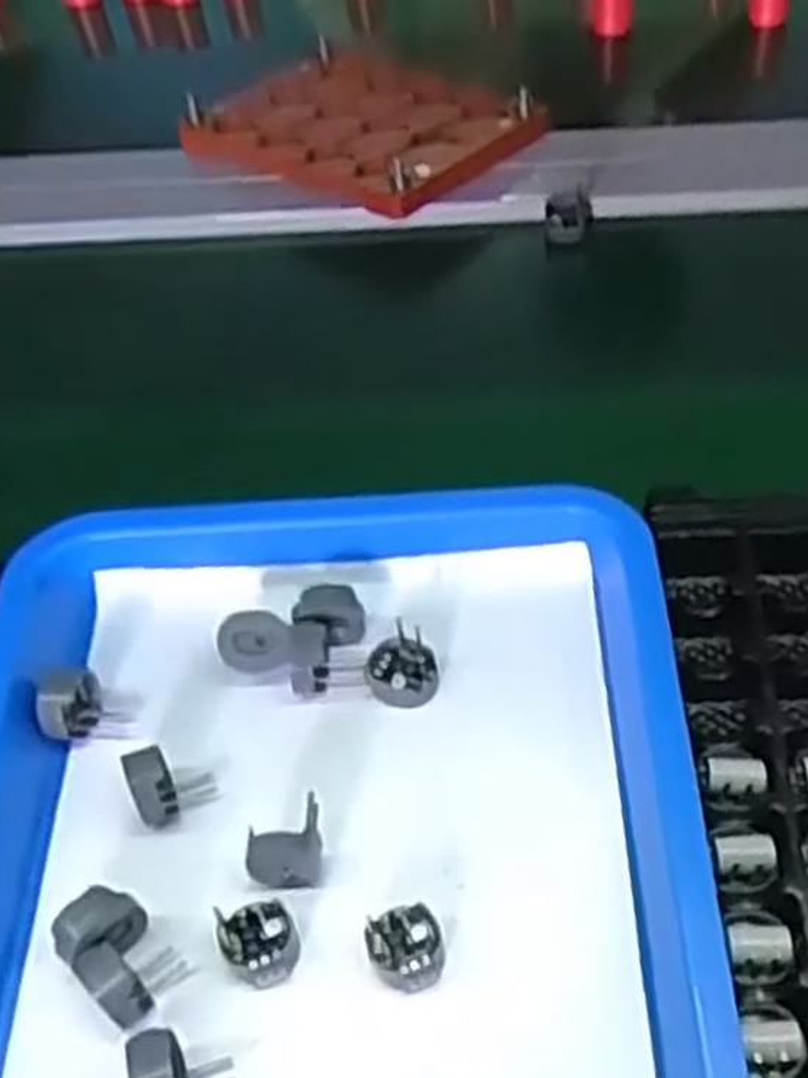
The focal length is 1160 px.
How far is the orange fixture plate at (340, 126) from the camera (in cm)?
73.3
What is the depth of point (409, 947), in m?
0.387
